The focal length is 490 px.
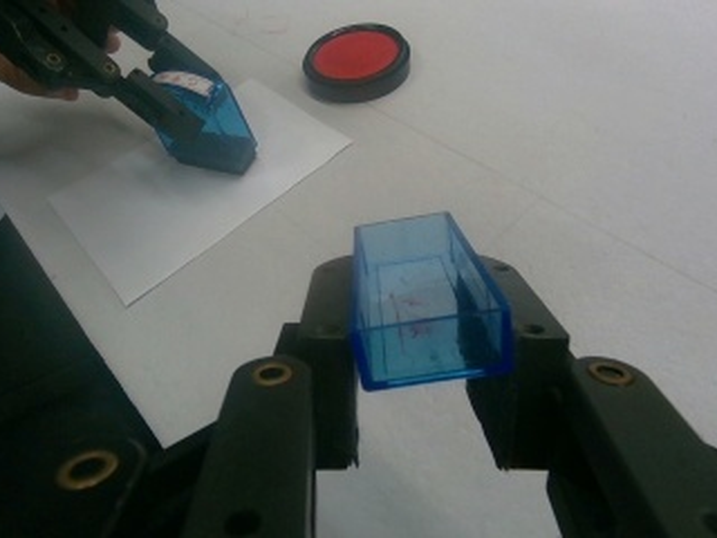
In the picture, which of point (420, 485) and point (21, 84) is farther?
point (21, 84)

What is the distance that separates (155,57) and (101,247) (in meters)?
0.106

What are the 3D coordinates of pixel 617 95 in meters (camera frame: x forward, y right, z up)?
(0.273, 0.147, 0.099)

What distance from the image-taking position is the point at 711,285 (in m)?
0.198

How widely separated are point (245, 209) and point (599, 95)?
21.0 cm

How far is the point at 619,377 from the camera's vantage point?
2.77 inches

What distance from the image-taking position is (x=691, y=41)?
0.960 feet

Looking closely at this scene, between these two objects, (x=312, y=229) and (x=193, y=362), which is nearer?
(x=193, y=362)

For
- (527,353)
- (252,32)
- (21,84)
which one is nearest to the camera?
(527,353)

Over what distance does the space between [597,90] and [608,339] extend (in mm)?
162

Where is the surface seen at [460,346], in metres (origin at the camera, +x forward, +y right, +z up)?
(0.077, 0.016, -0.012)

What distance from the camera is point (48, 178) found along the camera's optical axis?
29.9 cm

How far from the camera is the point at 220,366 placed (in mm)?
209

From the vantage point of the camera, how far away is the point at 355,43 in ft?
1.043

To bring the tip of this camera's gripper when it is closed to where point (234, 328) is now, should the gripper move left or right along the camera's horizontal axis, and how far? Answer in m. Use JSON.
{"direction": "left", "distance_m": 0.066}

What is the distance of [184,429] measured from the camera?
0.195 meters

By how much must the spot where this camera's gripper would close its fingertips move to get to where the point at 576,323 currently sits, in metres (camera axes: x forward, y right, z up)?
(0.085, 0.078, -0.016)

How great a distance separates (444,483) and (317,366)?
0.116m

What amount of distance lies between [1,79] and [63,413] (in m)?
0.179

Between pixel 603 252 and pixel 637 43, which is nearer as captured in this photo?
pixel 603 252

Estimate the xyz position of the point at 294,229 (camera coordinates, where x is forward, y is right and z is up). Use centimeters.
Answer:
(24.8, -3.2, 2.0)

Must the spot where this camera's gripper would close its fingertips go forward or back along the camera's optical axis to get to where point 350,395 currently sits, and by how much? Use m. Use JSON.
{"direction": "back", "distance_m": 0.034}

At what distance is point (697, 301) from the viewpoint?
19.5 centimetres

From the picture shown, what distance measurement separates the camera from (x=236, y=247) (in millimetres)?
246

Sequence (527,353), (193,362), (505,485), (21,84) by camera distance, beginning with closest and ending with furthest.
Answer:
1. (527,353)
2. (505,485)
3. (193,362)
4. (21,84)

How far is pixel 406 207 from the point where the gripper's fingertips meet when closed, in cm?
13.9

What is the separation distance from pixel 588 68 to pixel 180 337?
27.6cm
